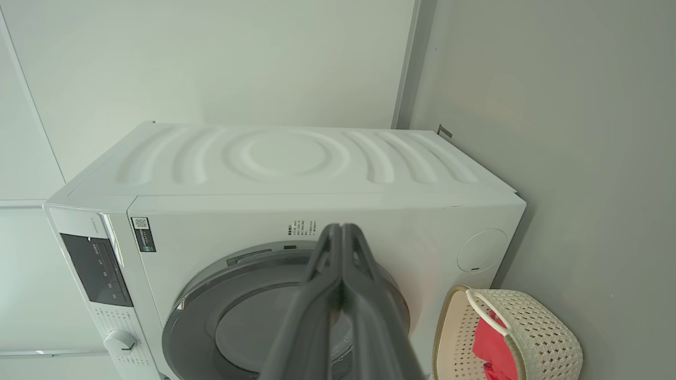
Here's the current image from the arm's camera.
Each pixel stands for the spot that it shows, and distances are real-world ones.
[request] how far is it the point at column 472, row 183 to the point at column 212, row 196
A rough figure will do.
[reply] Around 0.45 m
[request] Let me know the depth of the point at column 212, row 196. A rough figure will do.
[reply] Around 0.50 m
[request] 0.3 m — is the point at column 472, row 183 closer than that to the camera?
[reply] No
